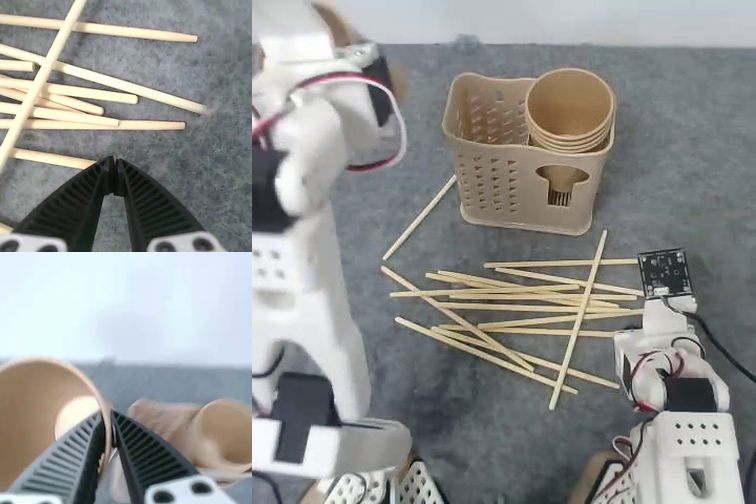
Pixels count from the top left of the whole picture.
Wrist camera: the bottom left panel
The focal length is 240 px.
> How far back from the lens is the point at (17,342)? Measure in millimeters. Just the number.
487
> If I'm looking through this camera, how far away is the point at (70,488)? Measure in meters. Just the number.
0.079
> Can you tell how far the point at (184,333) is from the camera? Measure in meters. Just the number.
0.493
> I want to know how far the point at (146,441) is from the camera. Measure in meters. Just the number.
0.103
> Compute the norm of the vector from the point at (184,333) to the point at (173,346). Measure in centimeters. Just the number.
4.0
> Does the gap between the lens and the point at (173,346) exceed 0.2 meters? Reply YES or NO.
YES.
